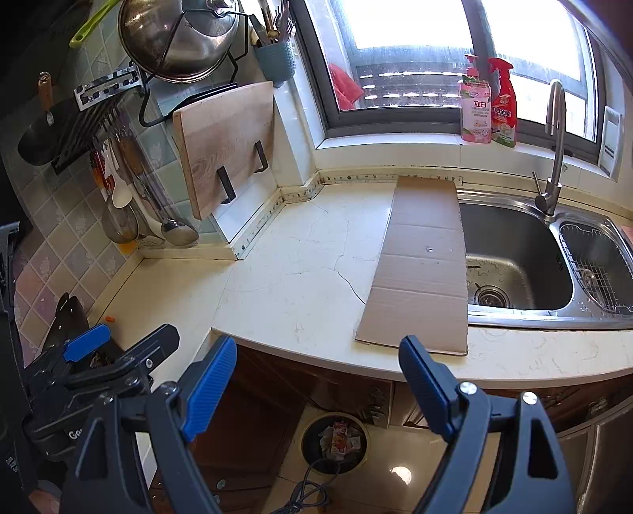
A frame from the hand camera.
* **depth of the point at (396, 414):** 568 millimeters.
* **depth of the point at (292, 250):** 522 millimeters.
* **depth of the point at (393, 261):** 417 millimeters.
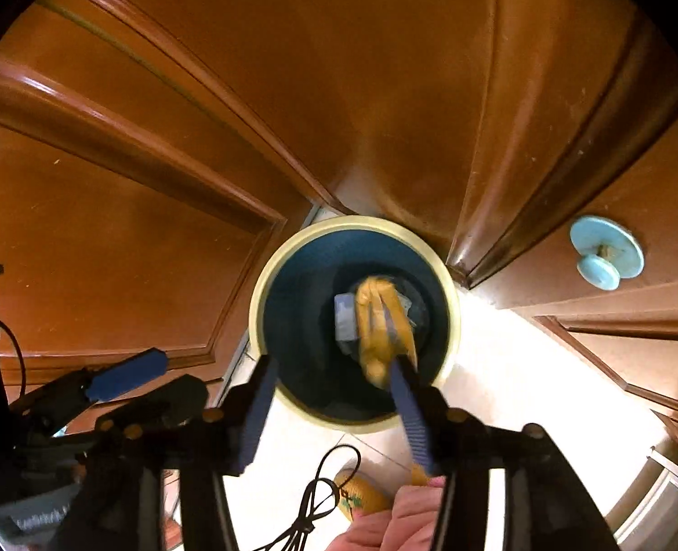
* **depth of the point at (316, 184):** 330 millimeters.
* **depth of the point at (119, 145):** 167 millimeters.
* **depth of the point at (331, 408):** 304 millimeters.
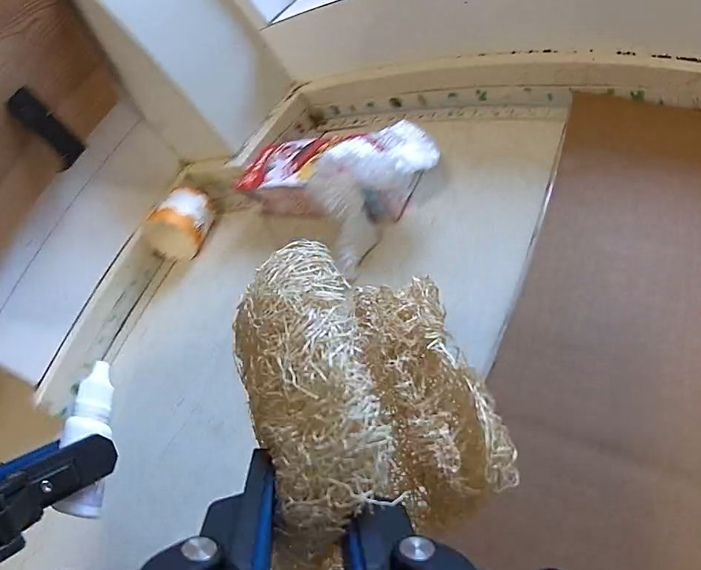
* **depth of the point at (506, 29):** 272 millimeters.
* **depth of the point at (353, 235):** 277 millimeters.
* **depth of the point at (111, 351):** 362 millimeters.
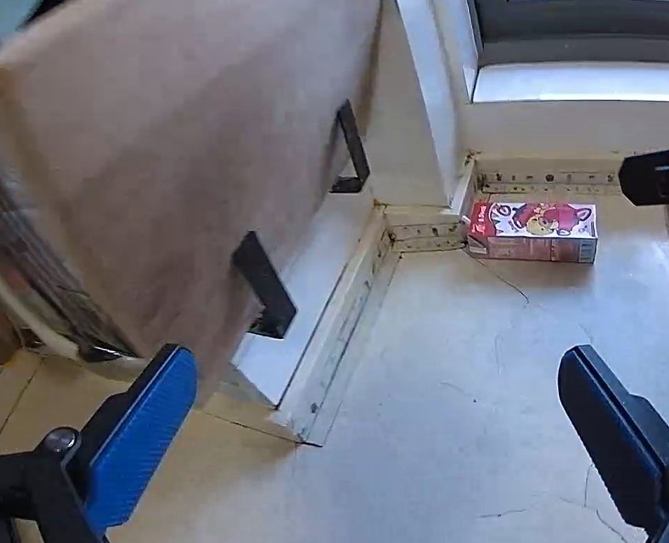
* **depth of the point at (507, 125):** 437 millimeters.
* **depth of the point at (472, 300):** 408 millimeters.
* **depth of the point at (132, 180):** 134 millimeters.
